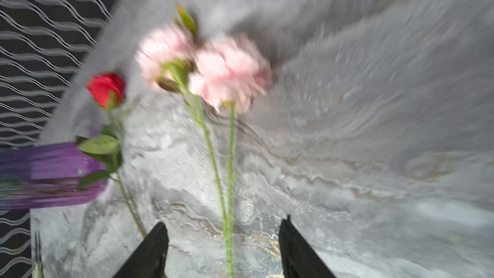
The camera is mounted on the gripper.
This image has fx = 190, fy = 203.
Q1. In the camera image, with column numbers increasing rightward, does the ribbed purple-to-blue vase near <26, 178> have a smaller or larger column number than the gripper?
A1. Smaller

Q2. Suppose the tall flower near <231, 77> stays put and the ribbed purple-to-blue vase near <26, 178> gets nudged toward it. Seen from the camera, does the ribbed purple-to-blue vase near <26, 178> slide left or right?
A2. Right

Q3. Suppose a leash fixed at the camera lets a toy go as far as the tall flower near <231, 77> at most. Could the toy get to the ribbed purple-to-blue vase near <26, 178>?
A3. No

